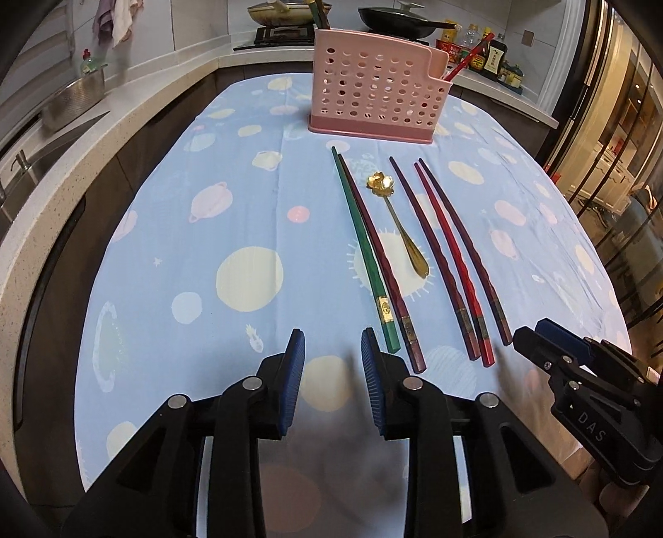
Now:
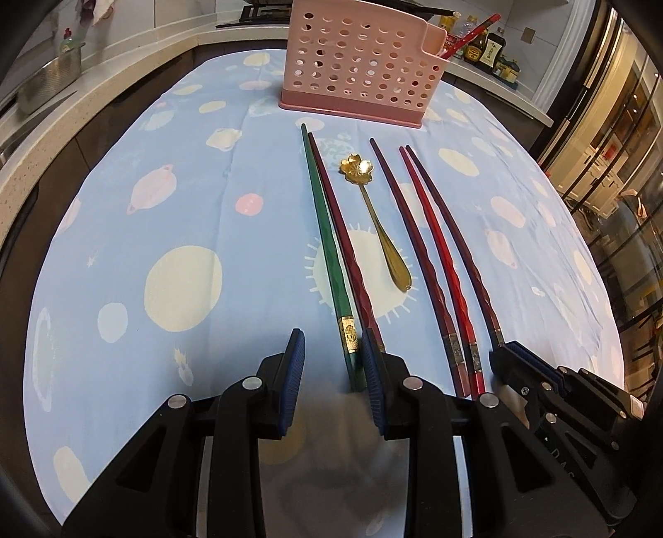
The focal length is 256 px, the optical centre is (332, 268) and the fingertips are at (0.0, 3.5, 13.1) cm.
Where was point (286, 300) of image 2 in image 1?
[334, 286]
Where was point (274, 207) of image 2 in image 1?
[318, 216]
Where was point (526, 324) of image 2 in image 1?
[528, 305]
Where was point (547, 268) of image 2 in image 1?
[547, 259]
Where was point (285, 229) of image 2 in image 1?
[329, 233]
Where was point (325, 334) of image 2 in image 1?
[365, 310]
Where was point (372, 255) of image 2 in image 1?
[397, 251]
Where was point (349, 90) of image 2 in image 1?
[369, 114]
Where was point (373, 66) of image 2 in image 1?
[388, 92]
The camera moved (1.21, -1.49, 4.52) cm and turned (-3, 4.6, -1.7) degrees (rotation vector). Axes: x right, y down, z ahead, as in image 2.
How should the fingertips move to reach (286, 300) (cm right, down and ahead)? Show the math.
Match in image 1: (334, 286)
Lens distortion: small
Corrected for the turn = (334, 286) rotated by (3, -4.6, 1.7) degrees = (313, 272)
Shift in y = 272 - 300 = -28 px
Pixels from centre = 272 - 268 = 4 px
Depth = (focal length * move down - pixels from centre * move ahead) / shift = (256 * (-1.49) - 4 * 4.52) / (-28) = (-381.44 - 18.08) / (-28) = -399.52 / (-28) = 14.3 cm
Right of the camera = (x - centre x) * depth / focal length = (286 - 332) * 14.3 / 256 = -2.6 cm
Down from the camera = (y - centre y) * depth / focal length = (300 - 268) * 14.3 / 256 = 1.8 cm
Offset = (right, down, depth) - fingertips = (-2.6, 1.8, 14.3) - (0.0, 3.5, 13.1) = (-2.6, -1.7, 1.2) cm
If I closed now, would that point be between the fingertips? no
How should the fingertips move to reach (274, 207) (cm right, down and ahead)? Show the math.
Match in image 1: (318, 216)
Lens distortion: too large to triangulate
Depth ~ 16.7 cm
Right of the camera ~ -3.9 cm
Down from the camera ~ -4.2 cm
Offset = (right, down, depth) - fingertips = (-3.9, -4.2, 16.7) - (0.0, 3.5, 13.1) = (-3.9, -7.7, 3.6) cm
If I closed now, would that point be between the fingertips? no
